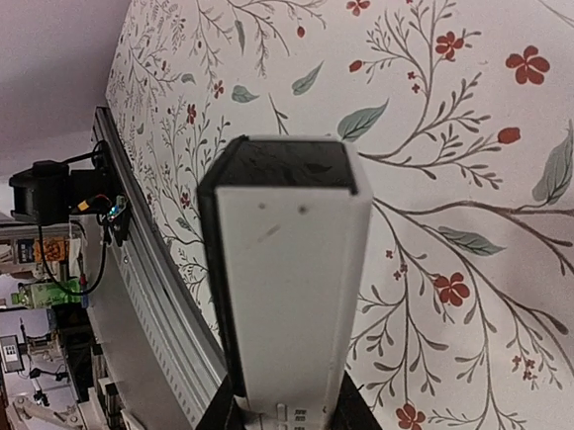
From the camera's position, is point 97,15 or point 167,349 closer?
point 167,349

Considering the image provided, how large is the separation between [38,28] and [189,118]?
0.431 meters

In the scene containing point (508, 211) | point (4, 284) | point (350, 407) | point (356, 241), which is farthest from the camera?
point (4, 284)

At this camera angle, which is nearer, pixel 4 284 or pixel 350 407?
pixel 350 407

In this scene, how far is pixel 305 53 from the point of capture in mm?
179

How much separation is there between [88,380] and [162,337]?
298.1cm

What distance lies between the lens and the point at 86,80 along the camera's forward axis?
52.9cm

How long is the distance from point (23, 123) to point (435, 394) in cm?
73.6

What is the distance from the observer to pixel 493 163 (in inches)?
4.45

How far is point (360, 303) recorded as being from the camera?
163 mm

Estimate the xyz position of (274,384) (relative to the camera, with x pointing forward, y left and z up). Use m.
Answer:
(0.065, 0.003, -0.035)

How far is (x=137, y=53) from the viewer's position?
1.297ft

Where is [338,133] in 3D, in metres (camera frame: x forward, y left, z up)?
(0.167, -0.026, 0.041)

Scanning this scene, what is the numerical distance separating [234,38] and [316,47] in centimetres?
8.9

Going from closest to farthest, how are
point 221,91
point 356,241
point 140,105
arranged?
point 356,241 < point 221,91 < point 140,105

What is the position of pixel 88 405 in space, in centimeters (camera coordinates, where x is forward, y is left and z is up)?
(78.3, 59.4, -57.8)

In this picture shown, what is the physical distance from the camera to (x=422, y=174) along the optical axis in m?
0.136

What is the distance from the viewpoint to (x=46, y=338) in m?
2.451

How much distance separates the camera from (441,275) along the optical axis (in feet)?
0.431

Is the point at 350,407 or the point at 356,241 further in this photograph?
the point at 350,407

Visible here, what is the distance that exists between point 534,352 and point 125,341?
56.6 cm

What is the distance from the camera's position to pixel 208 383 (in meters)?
0.290

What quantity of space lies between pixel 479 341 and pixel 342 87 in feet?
0.447
